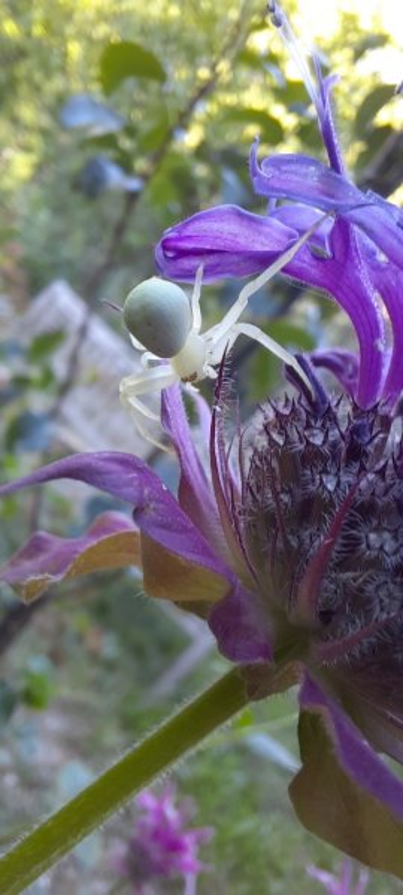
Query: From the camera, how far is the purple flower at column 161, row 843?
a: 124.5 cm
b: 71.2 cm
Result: b: 71.2 cm
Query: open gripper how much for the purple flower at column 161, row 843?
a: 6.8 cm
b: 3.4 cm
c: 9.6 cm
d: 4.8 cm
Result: d: 4.8 cm
